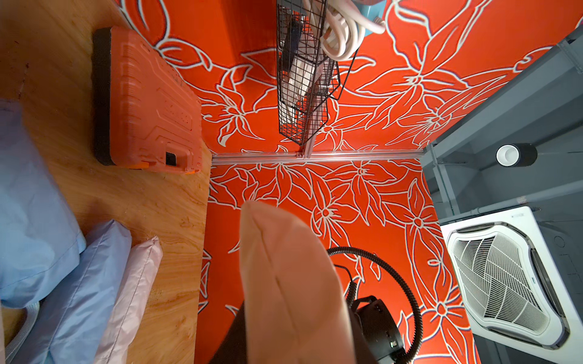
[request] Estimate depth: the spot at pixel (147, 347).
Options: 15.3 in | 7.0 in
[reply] 15.3 in
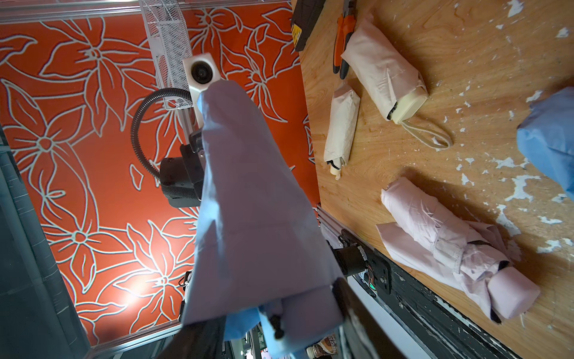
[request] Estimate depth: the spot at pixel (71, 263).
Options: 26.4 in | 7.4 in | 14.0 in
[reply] 26.4 in
